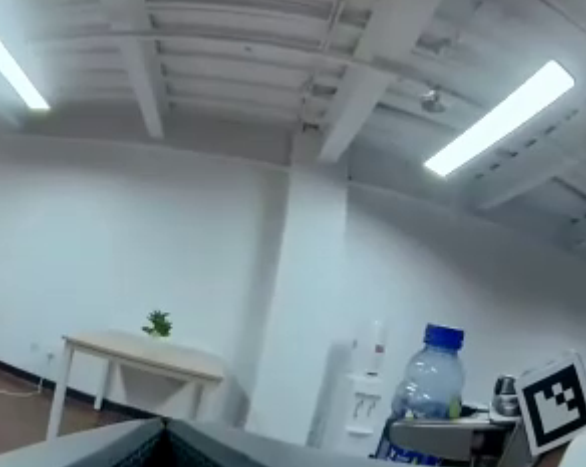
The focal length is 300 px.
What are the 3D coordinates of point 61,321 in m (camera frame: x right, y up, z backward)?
(-2.008, -0.789, -2.098)

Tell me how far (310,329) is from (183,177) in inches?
69.54

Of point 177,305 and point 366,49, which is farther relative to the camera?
point 177,305

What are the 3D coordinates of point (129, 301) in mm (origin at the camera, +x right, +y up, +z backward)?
(-1380, -592, -2327)

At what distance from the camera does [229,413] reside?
2.369m

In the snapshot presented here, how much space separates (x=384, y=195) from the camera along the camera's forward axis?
3211 mm

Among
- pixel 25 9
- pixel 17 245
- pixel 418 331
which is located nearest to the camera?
pixel 25 9

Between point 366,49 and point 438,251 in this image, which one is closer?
point 366,49

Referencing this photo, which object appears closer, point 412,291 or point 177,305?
point 177,305

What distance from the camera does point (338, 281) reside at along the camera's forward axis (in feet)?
9.174

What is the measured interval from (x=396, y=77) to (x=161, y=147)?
2.021 meters

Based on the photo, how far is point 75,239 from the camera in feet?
7.569

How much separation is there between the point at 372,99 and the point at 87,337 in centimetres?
243.2

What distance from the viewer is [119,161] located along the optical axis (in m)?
2.598

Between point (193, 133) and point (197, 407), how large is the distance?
2.548 metres

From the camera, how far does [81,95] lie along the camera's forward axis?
7.958ft

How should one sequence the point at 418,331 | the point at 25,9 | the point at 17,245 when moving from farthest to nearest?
the point at 418,331
the point at 17,245
the point at 25,9

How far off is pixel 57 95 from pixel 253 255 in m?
2.596

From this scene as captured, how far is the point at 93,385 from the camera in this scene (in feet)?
6.712

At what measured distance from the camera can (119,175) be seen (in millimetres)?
2565

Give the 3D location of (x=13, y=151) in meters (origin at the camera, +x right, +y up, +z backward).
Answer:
(-2.869, 1.014, -2.316)

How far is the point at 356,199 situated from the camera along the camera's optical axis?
3113mm

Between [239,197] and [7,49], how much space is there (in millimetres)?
2169
